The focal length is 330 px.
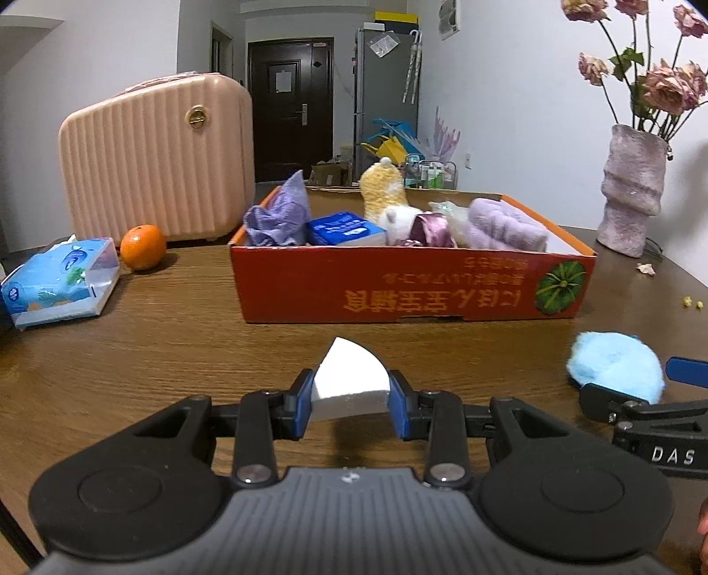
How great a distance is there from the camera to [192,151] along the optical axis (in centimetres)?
36.4

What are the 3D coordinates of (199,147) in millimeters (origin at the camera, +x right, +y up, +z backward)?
(-196, 190, -363)

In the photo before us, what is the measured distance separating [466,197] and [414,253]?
0.858ft

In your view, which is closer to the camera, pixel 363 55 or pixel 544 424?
pixel 544 424

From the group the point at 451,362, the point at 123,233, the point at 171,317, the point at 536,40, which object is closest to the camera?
the point at 451,362

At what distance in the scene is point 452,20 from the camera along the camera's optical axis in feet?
4.99

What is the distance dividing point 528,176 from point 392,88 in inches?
77.08

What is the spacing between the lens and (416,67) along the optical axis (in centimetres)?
240.2

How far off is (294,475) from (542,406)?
20.2 centimetres

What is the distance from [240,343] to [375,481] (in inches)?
8.55

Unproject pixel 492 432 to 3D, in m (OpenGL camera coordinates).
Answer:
(0.045, -0.044, -0.094)

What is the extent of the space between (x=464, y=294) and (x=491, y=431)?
0.18m

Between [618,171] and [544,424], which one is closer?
[544,424]

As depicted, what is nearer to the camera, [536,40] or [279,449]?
[279,449]

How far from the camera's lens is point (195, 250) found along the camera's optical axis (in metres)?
0.42

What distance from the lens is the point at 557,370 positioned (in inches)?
8.87

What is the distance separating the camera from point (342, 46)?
141.18 inches

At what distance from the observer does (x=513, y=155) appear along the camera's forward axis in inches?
48.85

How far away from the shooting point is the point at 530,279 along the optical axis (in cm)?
26.1

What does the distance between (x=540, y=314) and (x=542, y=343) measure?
38 mm

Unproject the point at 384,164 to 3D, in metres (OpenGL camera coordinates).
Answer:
(0.039, 0.162, -0.385)

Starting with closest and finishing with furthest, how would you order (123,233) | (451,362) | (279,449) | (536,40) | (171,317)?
1. (279,449)
2. (451,362)
3. (171,317)
4. (123,233)
5. (536,40)

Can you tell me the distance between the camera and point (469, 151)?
5.558 feet
